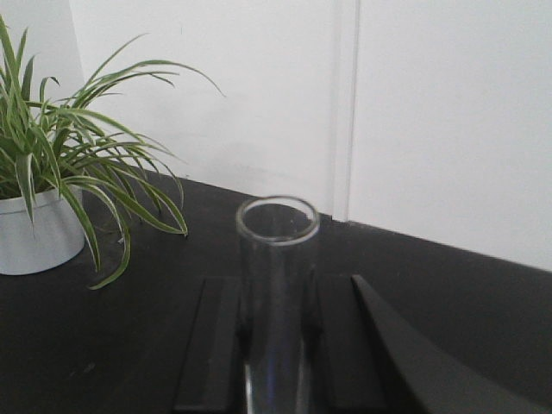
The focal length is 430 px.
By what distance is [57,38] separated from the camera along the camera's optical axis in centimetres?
102.5

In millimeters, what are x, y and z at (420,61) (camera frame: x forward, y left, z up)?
(640, -217, 196)

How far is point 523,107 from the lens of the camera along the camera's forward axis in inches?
23.09

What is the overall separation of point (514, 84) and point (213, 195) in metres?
0.59

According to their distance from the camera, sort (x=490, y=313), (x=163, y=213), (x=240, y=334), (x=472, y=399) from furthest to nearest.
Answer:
(x=163, y=213), (x=490, y=313), (x=240, y=334), (x=472, y=399)

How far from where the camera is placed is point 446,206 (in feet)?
2.27

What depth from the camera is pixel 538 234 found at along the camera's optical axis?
629mm

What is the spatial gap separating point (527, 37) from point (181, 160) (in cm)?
71.4

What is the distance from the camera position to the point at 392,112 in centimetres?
68.8

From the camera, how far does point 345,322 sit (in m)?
0.10

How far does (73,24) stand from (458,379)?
119.6 cm

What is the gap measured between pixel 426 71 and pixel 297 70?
0.724 feet

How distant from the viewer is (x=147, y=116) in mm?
1013

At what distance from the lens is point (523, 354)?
48.2 centimetres

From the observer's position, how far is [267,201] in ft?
0.35

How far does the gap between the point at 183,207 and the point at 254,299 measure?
30.88 inches

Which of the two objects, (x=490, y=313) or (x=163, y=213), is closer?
(x=490, y=313)

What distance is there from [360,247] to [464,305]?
187 mm

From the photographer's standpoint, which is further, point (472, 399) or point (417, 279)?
point (417, 279)

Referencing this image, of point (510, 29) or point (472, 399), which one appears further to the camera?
point (510, 29)

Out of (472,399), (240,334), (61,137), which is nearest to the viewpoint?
(472,399)

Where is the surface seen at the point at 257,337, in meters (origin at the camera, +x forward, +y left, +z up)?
(0.101, 0.004, -0.034)

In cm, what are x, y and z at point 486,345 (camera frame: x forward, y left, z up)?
(49.6, -24.3, -17.7)
